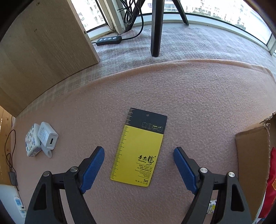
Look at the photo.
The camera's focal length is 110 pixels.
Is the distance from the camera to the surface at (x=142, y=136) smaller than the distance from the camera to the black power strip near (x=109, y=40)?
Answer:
Yes
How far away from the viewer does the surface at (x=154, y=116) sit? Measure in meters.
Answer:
0.133 meters
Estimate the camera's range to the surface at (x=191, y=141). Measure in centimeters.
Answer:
11.6 centimeters
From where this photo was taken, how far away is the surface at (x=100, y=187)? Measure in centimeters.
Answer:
11.9 centimeters
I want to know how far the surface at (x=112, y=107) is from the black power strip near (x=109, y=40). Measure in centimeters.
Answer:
18.2 centimeters
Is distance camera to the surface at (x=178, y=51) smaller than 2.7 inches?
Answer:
No
